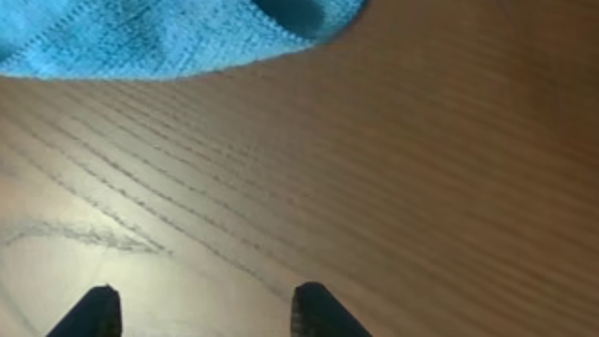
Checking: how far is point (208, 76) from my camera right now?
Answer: Point (208, 76) lies at roughly 23.5 cm from the camera.
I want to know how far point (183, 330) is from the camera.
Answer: Point (183, 330) sits 25.2 cm from the camera.
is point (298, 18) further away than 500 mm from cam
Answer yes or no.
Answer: no
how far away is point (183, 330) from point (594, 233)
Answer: The vector from point (594, 233) to point (183, 330) has a length of 16.1 cm.
